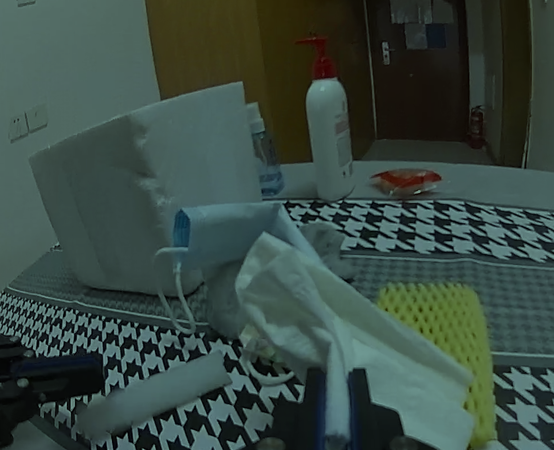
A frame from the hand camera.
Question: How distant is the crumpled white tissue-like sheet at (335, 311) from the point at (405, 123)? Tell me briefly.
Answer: 389.8 cm or so.

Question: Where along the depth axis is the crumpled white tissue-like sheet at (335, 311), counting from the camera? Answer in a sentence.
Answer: The depth is 12.0 cm.

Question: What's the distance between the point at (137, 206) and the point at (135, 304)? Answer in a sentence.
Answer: My estimate is 10.1 cm.

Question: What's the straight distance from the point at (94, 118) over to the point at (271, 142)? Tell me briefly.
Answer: roughly 118.6 cm

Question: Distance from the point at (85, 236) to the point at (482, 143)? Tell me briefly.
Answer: ~372.8 cm

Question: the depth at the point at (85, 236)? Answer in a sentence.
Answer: I'd say 30.7 cm.

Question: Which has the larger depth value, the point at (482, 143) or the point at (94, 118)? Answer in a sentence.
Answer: My answer is the point at (482, 143).

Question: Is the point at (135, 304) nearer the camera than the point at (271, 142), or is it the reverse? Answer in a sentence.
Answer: The point at (135, 304) is closer.

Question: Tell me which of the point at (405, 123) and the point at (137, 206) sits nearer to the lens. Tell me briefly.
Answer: The point at (137, 206), by the look of it.

